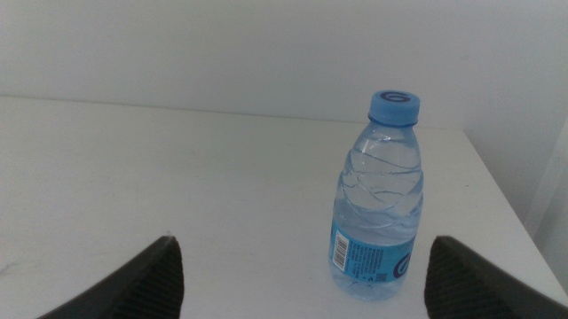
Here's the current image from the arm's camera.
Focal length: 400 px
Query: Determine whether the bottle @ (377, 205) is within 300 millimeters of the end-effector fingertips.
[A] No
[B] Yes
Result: [B]
